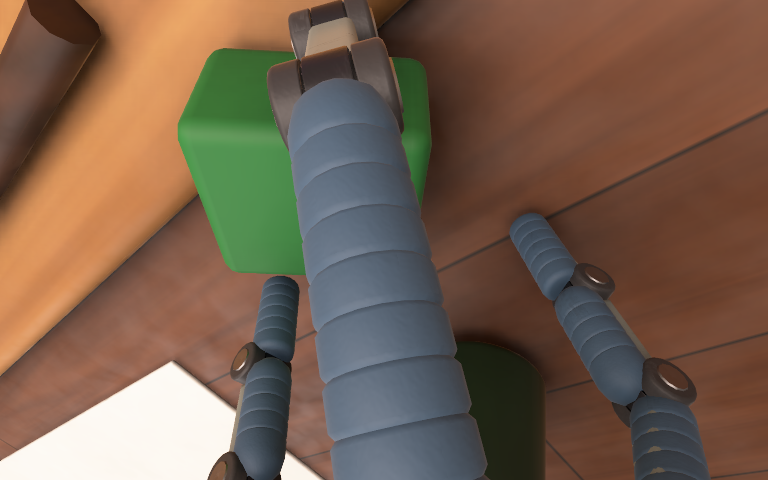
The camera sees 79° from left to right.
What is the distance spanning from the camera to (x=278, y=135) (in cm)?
12.6

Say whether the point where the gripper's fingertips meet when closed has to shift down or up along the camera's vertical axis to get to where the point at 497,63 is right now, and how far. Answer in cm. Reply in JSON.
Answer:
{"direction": "up", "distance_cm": 4.9}

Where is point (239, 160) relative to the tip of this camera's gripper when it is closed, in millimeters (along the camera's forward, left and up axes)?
(-45, 42, 9)

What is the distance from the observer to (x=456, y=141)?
18.4cm

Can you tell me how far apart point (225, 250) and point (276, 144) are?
0.184ft

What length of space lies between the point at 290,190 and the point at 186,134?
0.032 m

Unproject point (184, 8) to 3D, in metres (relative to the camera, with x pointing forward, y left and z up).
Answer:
(0.154, 0.067, 0.077)

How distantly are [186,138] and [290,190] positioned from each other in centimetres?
3.2

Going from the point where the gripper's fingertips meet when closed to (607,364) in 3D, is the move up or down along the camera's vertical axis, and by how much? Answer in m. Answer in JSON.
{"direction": "down", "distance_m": 0.049}

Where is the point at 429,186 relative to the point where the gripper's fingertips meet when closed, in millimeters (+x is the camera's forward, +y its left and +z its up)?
(23, -18, 10)

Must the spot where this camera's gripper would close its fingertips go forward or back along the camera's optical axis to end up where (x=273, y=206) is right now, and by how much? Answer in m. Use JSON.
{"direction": "back", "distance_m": 0.030}

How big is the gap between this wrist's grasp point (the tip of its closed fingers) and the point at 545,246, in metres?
0.061

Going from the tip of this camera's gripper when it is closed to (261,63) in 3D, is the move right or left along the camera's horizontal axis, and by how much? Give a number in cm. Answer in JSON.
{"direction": "left", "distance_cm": 3.9}

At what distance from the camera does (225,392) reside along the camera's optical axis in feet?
1.112

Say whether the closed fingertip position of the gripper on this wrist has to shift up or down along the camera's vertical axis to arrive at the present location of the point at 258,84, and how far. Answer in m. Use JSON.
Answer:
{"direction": "up", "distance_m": 0.032}

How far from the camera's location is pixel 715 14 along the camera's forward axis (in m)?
0.141

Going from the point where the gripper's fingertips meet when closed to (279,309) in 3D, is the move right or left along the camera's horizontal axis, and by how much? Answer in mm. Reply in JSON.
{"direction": "left", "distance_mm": 42}

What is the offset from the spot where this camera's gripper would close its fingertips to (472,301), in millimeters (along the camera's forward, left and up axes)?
(55, -43, -44)

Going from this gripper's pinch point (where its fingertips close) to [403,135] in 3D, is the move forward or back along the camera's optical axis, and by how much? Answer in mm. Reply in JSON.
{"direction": "back", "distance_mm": 49}

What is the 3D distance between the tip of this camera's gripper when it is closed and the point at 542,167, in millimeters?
63
